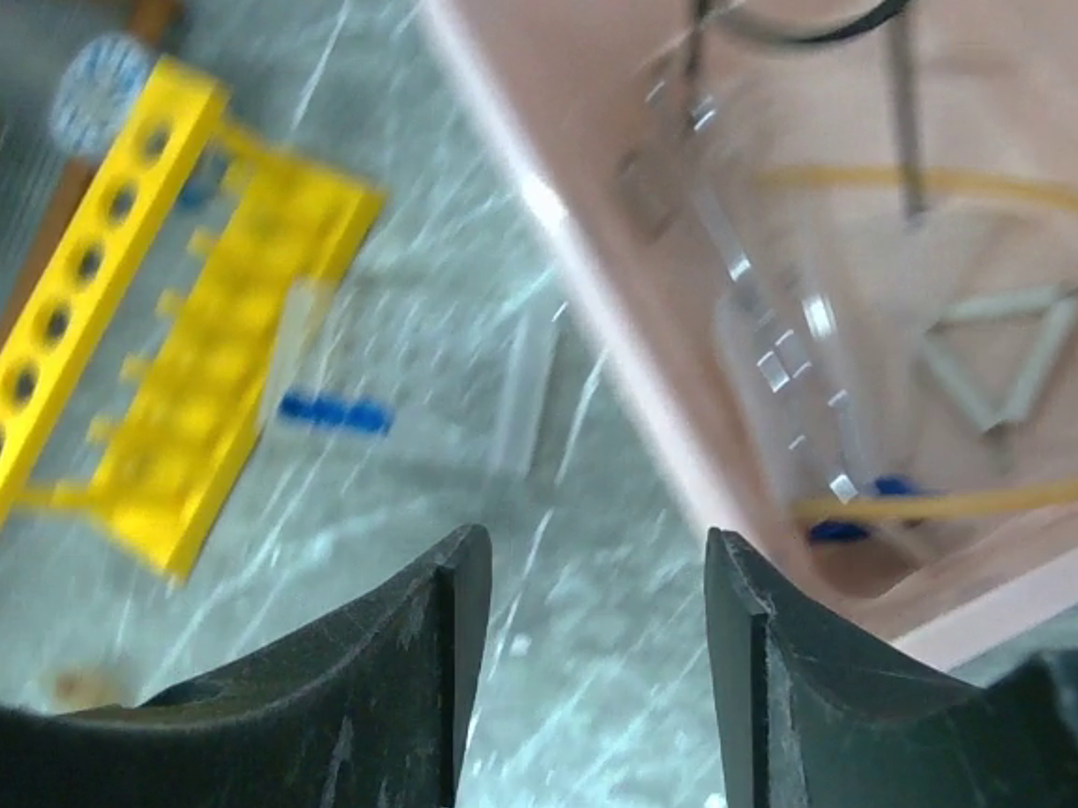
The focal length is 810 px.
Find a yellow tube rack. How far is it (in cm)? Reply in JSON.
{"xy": [154, 494], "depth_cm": 43.2}
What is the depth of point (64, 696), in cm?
42.8
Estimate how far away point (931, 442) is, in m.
0.35
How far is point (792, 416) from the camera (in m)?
0.36
